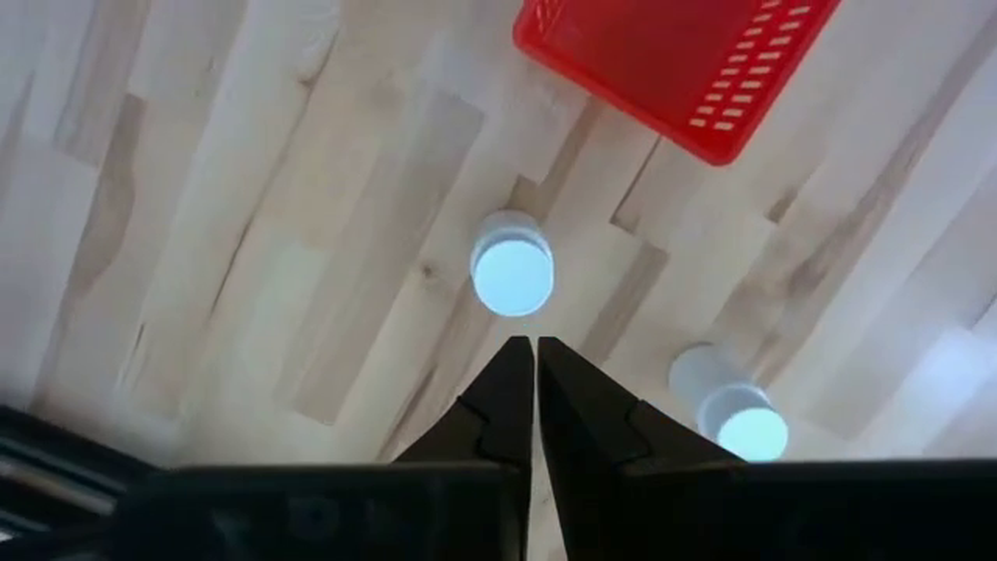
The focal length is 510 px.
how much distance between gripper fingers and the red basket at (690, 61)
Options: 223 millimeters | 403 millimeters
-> 223 millimeters
